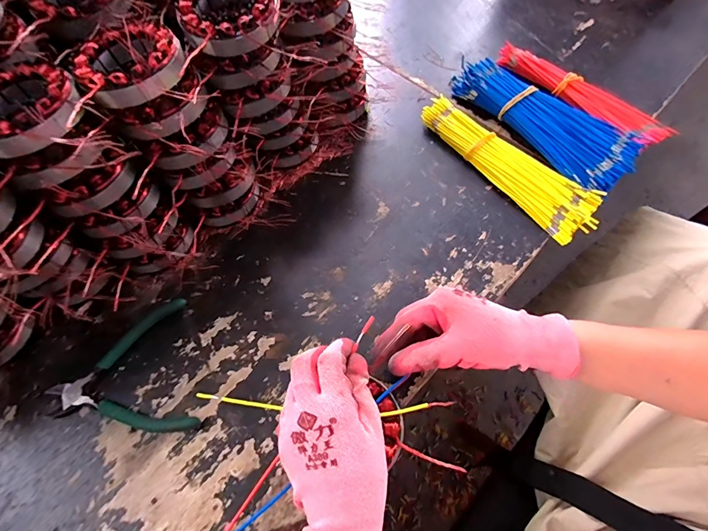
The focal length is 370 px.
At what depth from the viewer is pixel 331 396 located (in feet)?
0.862

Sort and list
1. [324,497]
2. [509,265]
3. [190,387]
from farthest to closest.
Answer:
[509,265], [190,387], [324,497]

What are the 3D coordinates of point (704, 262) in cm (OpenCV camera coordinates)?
(38.6, -0.4, 40.7)

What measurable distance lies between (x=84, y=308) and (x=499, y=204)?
47.9 cm

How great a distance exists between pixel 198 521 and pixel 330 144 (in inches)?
16.93

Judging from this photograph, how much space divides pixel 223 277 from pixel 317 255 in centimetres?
10.9

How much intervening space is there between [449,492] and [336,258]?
26.13 inches

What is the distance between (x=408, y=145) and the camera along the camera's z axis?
0.491 m

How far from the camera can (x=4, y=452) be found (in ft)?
1.115

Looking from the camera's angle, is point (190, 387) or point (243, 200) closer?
point (190, 387)

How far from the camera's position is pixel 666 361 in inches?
11.12

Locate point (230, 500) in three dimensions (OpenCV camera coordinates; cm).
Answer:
(-10.4, 19.8, 31.3)

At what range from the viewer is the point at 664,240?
470 millimetres

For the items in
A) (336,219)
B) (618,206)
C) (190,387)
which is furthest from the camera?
(618,206)

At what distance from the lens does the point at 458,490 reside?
0.804 m

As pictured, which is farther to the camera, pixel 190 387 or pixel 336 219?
pixel 336 219

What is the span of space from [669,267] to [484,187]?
8.84 inches

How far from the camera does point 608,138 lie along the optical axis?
44.2 cm

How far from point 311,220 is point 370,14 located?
0.393m

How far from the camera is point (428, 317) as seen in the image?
309 mm

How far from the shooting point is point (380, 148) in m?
0.490

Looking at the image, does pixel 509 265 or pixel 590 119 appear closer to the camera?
pixel 509 265

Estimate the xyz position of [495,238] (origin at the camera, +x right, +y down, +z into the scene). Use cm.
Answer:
(16.0, -3.0, 41.9)
